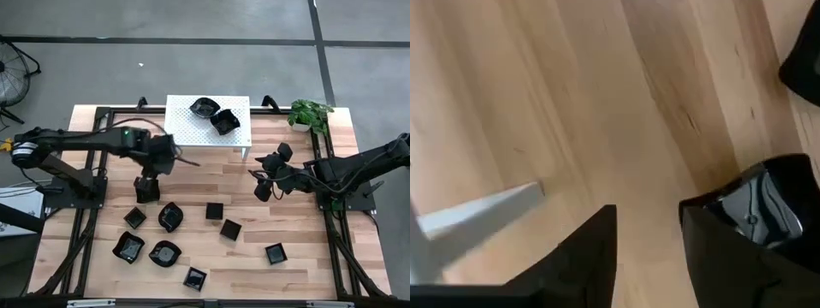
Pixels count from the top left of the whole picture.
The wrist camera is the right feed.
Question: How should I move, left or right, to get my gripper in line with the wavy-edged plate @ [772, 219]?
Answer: right

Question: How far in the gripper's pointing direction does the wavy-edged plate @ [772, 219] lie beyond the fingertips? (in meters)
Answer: 0.092

